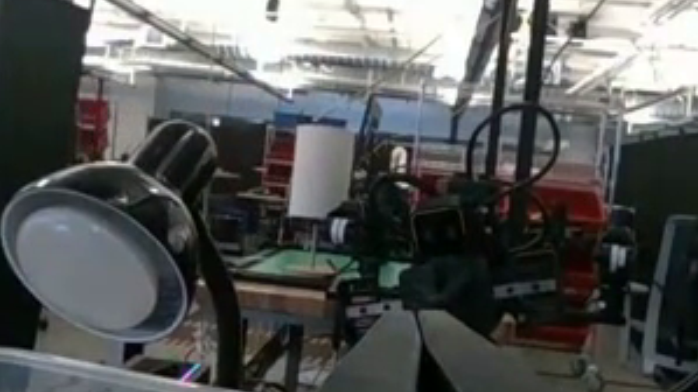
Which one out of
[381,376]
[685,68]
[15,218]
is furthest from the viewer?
[685,68]

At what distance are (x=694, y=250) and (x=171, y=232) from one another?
299.4 centimetres

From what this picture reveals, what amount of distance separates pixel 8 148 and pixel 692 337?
2.823 m

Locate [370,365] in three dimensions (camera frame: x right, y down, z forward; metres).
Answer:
(0.002, 0.019, 0.084)

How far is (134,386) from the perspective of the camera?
0.469 meters

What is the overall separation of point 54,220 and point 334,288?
4.679 feet

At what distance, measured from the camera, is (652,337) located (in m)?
3.209

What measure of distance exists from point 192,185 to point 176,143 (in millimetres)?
35

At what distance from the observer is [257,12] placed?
19.179ft

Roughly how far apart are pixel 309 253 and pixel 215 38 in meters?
3.827

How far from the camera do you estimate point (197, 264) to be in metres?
0.497

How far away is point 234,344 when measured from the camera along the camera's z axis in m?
0.581

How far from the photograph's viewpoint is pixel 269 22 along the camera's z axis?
5806 mm

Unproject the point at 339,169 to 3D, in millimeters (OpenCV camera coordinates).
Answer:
(-25, -71, 2019)

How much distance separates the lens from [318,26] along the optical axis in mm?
5780

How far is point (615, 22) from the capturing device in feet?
17.576

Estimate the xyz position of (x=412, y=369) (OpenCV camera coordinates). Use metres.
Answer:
(0.007, 0.019, 0.083)

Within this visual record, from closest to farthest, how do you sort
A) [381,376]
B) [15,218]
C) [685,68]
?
[381,376] → [15,218] → [685,68]

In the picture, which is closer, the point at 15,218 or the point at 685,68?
the point at 15,218

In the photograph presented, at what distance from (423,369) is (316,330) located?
1792 millimetres

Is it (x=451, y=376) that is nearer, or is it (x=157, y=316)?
(x=451, y=376)

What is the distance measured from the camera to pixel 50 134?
10.325ft
